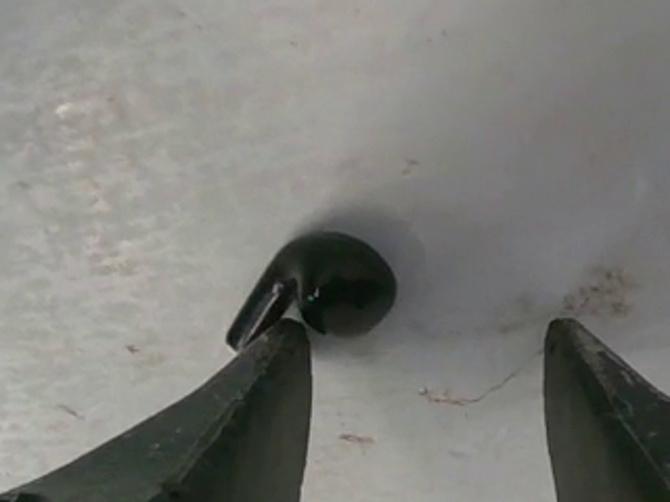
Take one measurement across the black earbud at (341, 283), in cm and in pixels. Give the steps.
Actual size ~ 2.3 cm
Edges: (252, 294), (394, 277)
Size in the image = sqrt((394 - 252)**2 + (294 - 277)**2) = 143 px
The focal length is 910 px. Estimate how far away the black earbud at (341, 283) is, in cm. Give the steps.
Depth = focal length * actual size / size in the image = 910 * 2.3 / 143 = 14.6 cm
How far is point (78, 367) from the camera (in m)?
0.157
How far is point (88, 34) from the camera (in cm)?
12.7
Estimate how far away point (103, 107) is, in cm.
13.2
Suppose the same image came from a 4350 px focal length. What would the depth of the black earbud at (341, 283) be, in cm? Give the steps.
Depth = focal length * actual size / size in the image = 4350 * 2.3 / 143 = 70.0 cm
